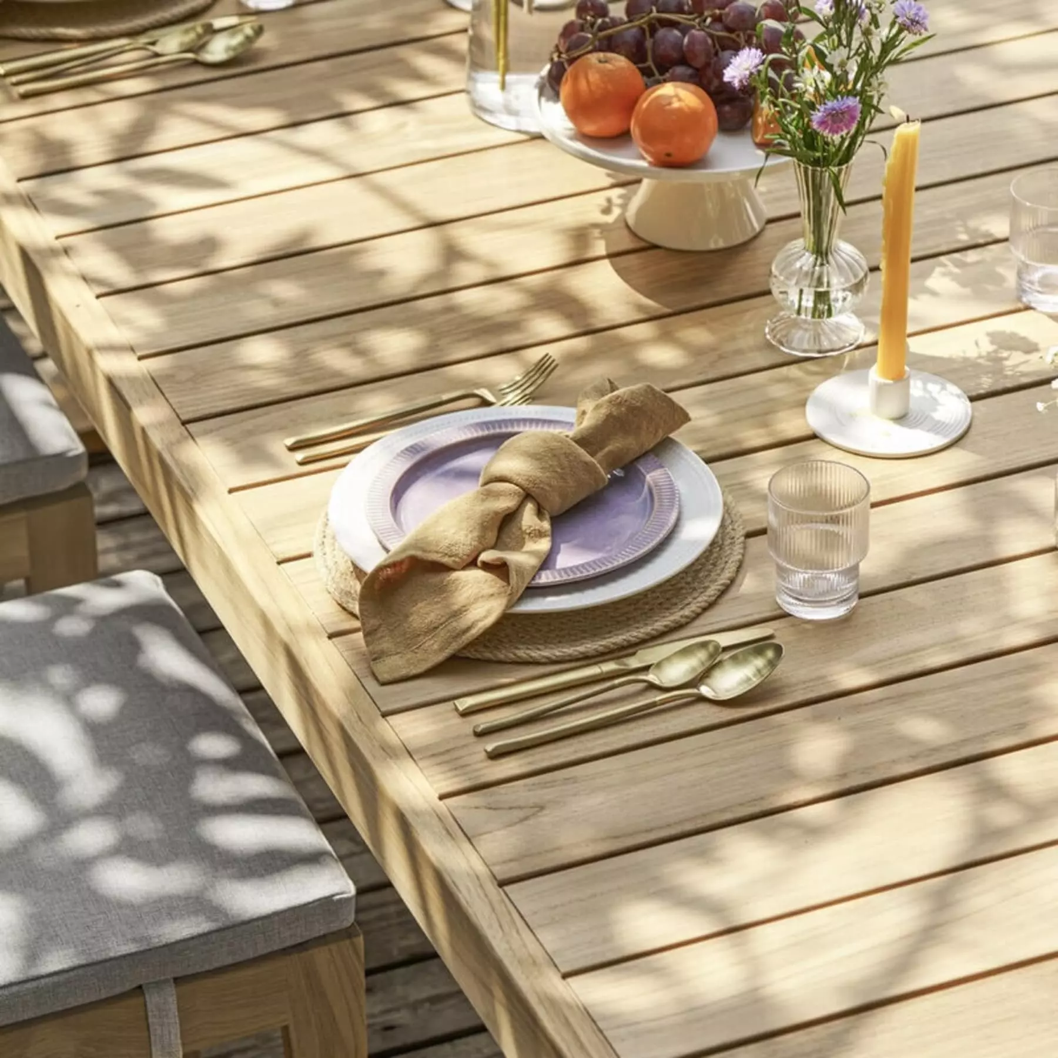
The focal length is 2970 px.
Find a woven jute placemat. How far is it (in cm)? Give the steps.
Pixel: (578, 623)
Edge pixels: (340, 604), (717, 598)
Span in the image = sqrt((717 - 340)^2 + (604 - 598)^2) = 377 px
Real span: about 26.6 cm
Depth = focal length * real span / span in the image = 2970 * 26.6 / 377 = 209.6 cm
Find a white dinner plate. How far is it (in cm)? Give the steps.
Pixel: (559, 595)
Edge pixels: (333, 490), (714, 534)
Span in the image = sqrt((714 - 333)^2 + (534 - 490)^2) = 384 px
Real span: about 27.9 cm
Depth = focal length * real span / span in the image = 2970 * 27.9 / 384 = 215.8 cm
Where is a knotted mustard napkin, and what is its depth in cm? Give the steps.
Pixel: (499, 531)
Edge pixels: (370, 655), (655, 388)
Span in the image = sqrt((655 - 370)^2 + (655 - 388)^2) = 391 px
Real span: about 27.7 cm
Depth = focal length * real span / span in the image = 2970 * 27.7 / 391 = 210.4 cm
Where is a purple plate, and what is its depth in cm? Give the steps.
Pixel: (571, 531)
Edge pixels: (379, 474), (673, 525)
Span in the image = sqrt((673 - 379)^2 + (525 - 474)^2) = 298 px
Real span: about 21.9 cm
Depth = focal length * real span / span in the image = 2970 * 21.9 / 298 = 218.3 cm
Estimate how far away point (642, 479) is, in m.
2.204
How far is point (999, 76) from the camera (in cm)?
282.1
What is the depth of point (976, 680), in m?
2.027
